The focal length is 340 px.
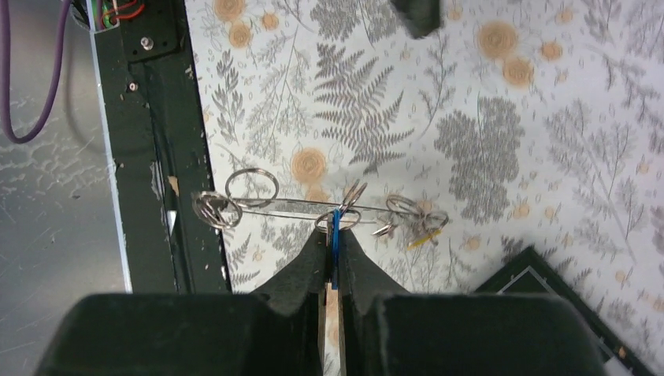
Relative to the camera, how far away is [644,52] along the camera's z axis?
1.086 feet

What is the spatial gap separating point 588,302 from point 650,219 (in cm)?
9.9

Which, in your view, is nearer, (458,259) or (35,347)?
(458,259)

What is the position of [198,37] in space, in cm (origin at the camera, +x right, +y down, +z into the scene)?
(-16.0, -18.0, 40.7)

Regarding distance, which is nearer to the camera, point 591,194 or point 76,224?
point 591,194

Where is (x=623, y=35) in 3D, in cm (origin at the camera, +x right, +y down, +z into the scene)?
(29.0, -15.2, 33.5)

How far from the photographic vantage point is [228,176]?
0.393 metres

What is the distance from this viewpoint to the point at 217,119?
0.399 m

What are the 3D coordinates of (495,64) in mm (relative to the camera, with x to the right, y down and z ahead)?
(171, -129, 352)

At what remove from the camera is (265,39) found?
1.291 feet

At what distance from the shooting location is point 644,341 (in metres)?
0.320

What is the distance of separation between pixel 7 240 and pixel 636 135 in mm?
732

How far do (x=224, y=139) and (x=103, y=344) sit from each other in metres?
0.386

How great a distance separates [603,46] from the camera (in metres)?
0.337

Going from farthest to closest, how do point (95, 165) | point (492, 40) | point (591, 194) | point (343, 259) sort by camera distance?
point (95, 165)
point (492, 40)
point (591, 194)
point (343, 259)

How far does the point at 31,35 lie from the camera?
44.3 centimetres

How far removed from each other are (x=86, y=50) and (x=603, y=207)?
61.7 centimetres

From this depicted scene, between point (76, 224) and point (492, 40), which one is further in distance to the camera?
point (76, 224)

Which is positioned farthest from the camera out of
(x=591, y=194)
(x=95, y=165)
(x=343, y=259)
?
(x=95, y=165)

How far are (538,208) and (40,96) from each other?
0.606 metres

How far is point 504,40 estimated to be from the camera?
0.352m

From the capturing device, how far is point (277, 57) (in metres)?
0.390
